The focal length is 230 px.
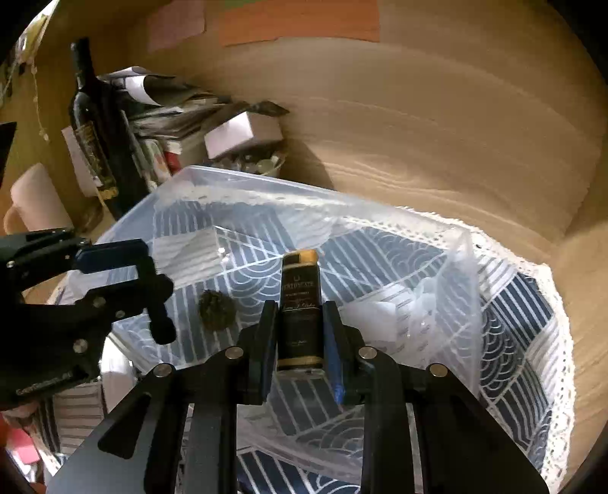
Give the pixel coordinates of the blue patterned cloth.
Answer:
(521, 304)

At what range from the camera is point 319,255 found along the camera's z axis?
0.221m

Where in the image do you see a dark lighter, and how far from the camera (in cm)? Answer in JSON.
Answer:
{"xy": [299, 300], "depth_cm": 11.8}

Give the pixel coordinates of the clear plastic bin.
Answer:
[452, 274]

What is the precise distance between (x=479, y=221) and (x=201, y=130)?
1.228ft

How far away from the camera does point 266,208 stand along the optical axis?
254 millimetres

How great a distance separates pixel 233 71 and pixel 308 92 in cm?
11.6

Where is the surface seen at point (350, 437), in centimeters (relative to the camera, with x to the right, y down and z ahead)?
(3.4, 12.0, 11.3)

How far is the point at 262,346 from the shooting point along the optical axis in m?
0.083

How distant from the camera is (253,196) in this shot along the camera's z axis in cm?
24.7

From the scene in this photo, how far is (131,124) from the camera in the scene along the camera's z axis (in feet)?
0.692

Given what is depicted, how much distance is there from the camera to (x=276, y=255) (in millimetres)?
222

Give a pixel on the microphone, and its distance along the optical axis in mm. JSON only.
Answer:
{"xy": [158, 300], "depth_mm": 120}

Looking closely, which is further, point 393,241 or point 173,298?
point 393,241

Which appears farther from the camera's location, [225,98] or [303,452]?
[225,98]

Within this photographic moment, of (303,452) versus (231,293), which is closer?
(303,452)

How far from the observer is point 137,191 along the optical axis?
0.270 m

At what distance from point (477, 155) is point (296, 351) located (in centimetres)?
27.0

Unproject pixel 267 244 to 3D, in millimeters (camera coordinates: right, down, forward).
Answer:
(-31, -8, 233)

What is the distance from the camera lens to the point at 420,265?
0.689 ft

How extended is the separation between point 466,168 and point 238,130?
26.5 cm
